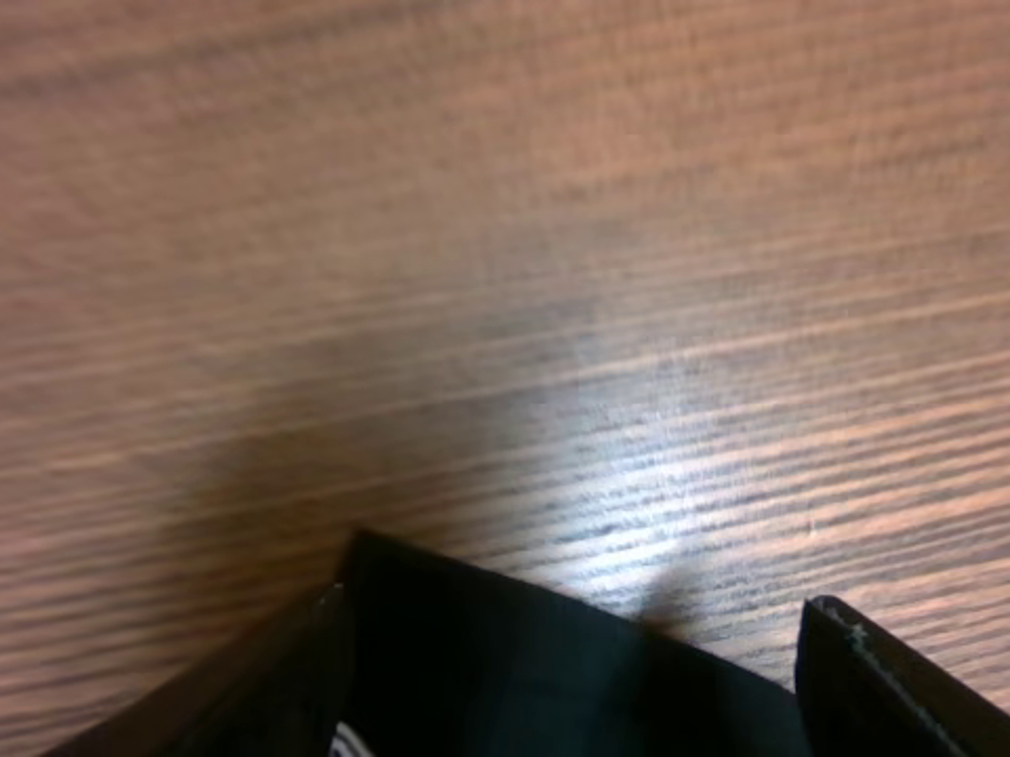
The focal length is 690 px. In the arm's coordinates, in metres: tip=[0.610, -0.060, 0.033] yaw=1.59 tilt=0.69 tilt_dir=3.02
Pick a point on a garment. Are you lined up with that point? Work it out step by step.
Garment: at (432, 661)
Going straight down, the gripper lands at: (553, 599)
Error right in the picture ~ -0.022 m
Error up in the picture ~ -0.012 m
Picture right, in the arm's axes = (cos(yaw), sin(yaw)) = (cos(1.59), sin(1.59)) = (-0.019, 1.000)
Picture up, in the arm's axes = (-sin(yaw), cos(yaw)) = (-1.000, -0.019)
Move = error right * picture right + error up * picture up = -0.022 * (-0.019, 1.000) + (-0.012) * (-1.000, -0.019) = (0.012, -0.022) m
New position = tip + move = (0.610, -0.060) + (0.012, -0.022) = (0.622, -0.082) m
Length of the move = sqrt(0.012**2 + (-0.022)**2) = 0.025 m
Lined up (within 0.02 m)? 0.025 >= 0.02, so no
